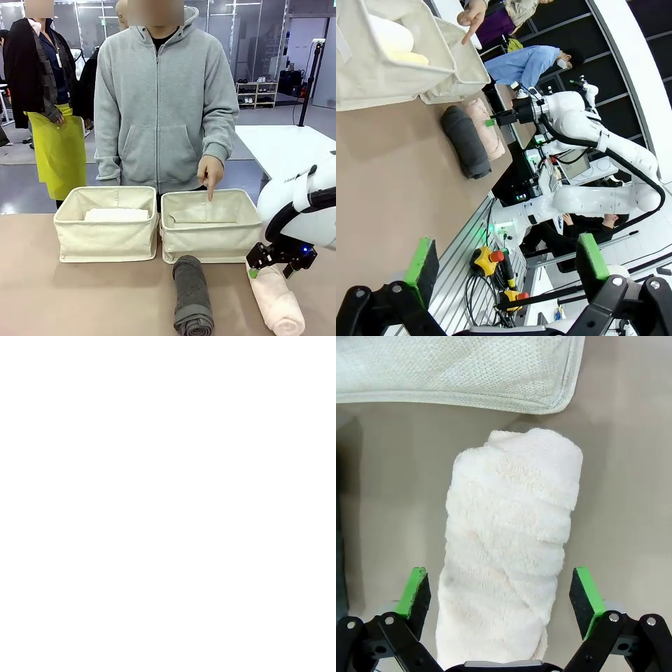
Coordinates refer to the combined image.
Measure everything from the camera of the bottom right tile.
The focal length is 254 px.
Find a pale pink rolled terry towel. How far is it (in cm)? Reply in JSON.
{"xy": [512, 539], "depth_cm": 13.1}
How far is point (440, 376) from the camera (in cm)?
10.7
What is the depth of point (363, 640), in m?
0.081
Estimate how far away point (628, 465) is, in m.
0.174
